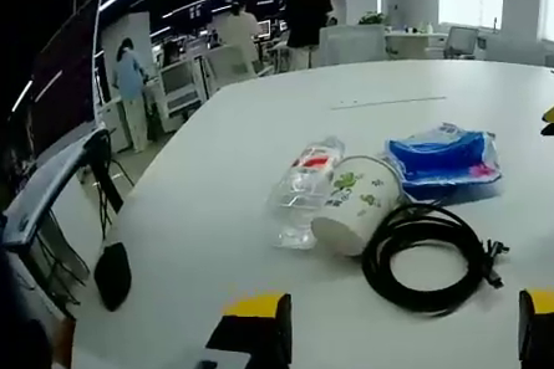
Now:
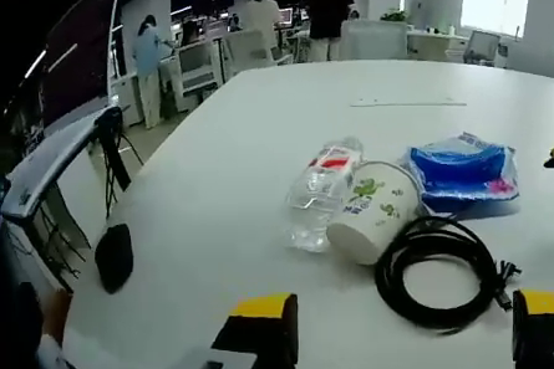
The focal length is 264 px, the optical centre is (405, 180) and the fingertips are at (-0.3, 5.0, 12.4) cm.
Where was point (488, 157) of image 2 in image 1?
[467, 143]
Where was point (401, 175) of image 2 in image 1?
[381, 167]
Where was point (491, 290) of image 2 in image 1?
[478, 268]
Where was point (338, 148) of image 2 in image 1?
[318, 148]
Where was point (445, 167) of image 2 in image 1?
[425, 156]
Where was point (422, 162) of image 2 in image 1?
[402, 153]
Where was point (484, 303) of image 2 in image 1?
[474, 284]
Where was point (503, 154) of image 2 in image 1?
[482, 139]
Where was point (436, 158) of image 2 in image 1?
[415, 149]
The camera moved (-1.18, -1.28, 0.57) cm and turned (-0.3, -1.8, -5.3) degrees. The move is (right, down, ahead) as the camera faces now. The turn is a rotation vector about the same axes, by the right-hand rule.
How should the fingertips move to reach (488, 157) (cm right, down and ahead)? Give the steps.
In image 1: (467, 143)
Lens distortion: small
Without the rotation = (467, 143) rotated by (0.3, 1.8, 5.3) degrees = (479, 148)
Shift in x = 479 - 488 = -9 px, too small to triangulate
Depth ≈ 32.6 cm
Right of the camera ≈ 10.7 cm
Down from the camera ≈ -2.9 cm
From the fingertips = (right, down, depth) - fingertips = (10.7, -2.9, 32.6) - (-0.3, 5.0, 12.4) = (11.0, -7.9, 20.2) cm
Between the fingers? no
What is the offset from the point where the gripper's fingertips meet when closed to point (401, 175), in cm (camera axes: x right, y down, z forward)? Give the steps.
In image 1: (381, 167)
Lens distortion: too large to triangulate
Depth ≈ 25.2 cm
Right of the camera = (x - centre x) · depth / focal length = (401 - 405) · 25.2 / 264 = -0.4 cm
Down from the camera = (y - centre y) · depth / focal length = (175 - 180) · 25.2 / 264 = -0.5 cm
From the fingertips = (right, down, depth) - fingertips = (-0.4, -0.5, 25.2) - (-0.3, 5.0, 12.4) = (-0.1, -5.5, 12.8) cm
Between the fingers? no
